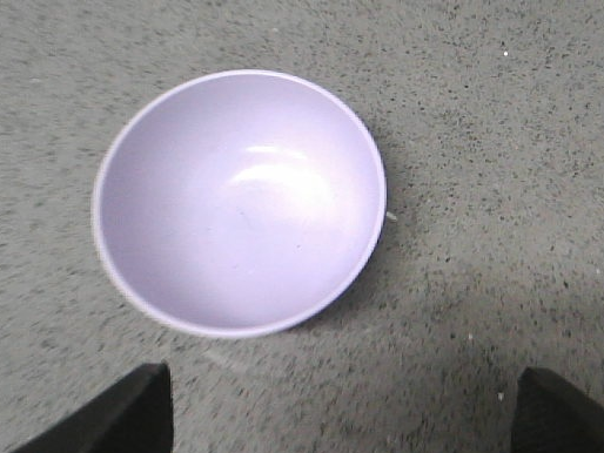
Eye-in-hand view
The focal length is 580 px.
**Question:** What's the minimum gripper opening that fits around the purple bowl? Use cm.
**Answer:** 13.5

